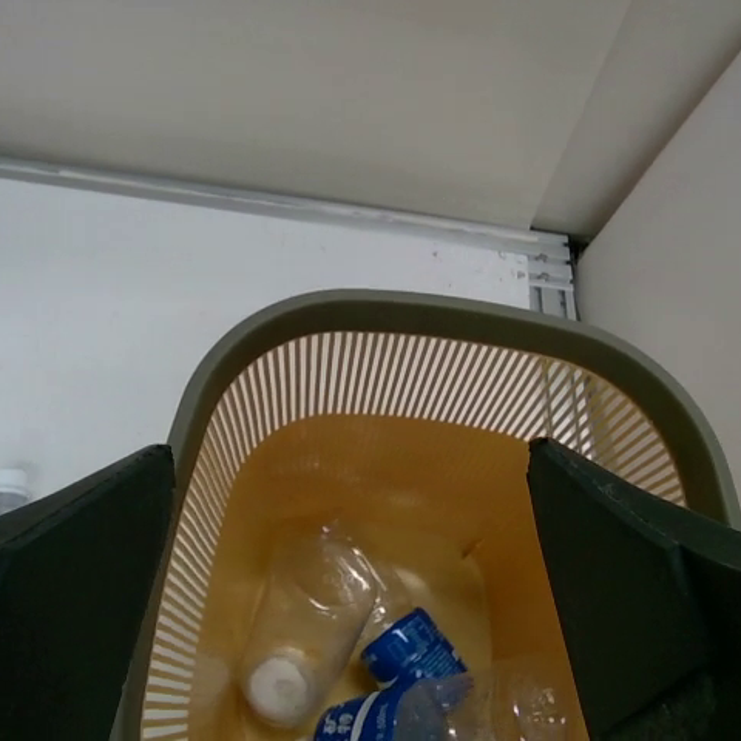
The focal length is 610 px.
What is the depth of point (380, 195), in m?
0.744
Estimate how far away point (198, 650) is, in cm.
27.9
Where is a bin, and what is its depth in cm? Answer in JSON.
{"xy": [385, 409], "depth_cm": 36.0}
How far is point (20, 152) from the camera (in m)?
0.727
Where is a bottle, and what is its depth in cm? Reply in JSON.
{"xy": [504, 703], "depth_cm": 37.5}
